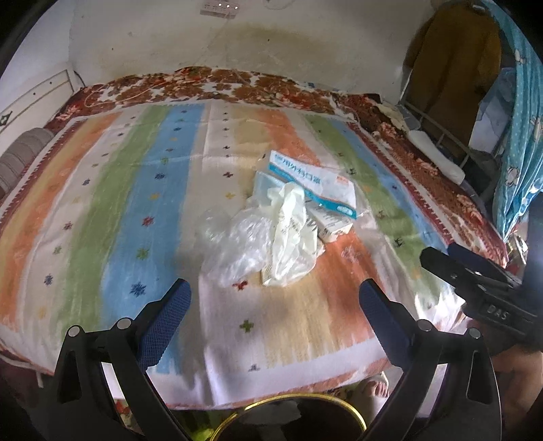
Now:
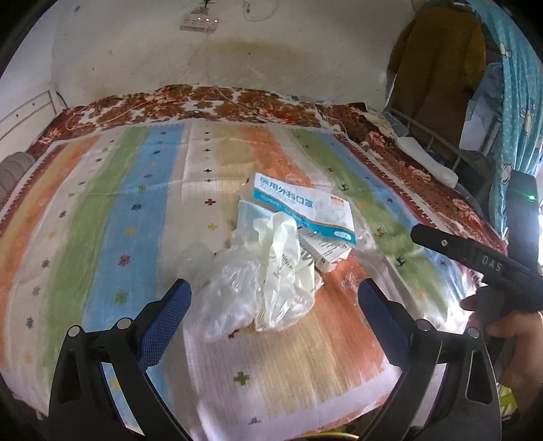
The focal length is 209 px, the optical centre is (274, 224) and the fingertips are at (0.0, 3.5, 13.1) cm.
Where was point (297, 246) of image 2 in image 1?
[303, 213]
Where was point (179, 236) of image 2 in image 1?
[199, 202]
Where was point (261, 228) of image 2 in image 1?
[274, 195]
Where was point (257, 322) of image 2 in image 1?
[265, 274]
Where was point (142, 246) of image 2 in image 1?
[164, 210]
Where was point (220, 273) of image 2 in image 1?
[238, 225]
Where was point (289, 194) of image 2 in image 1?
[300, 171]
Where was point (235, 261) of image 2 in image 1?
[250, 217]
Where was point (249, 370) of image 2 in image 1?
[254, 319]
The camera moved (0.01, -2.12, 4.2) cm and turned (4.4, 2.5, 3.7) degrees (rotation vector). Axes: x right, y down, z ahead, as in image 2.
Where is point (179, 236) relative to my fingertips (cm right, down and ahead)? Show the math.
In image 1: (199, 202)
Lens distortion: too large to triangulate
Depth by eye ≈ 30.2 cm
Right of the camera ≈ -14.9 cm
Down from the camera ≈ 1.9 cm
From the fingertips = (right, down, depth) − fingertips = (-14.9, 1.9, 30.2) − (0.0, 3.5, 13.1) = (-14.9, -1.6, 17.1) cm
Between the fingers? no
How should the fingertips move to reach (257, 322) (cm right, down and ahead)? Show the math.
In image 1: (265, 274)
Lens distortion: too large to triangulate
Depth by eye ≈ 19.9 cm
Right of the camera ≈ -1.8 cm
Down from the camera ≈ 10.1 cm
From the fingertips = (right, down, depth) − fingertips = (-1.8, 10.1, 19.9) − (0.0, 3.5, 13.1) = (-1.8, 6.6, 6.8) cm
Between the fingers? no
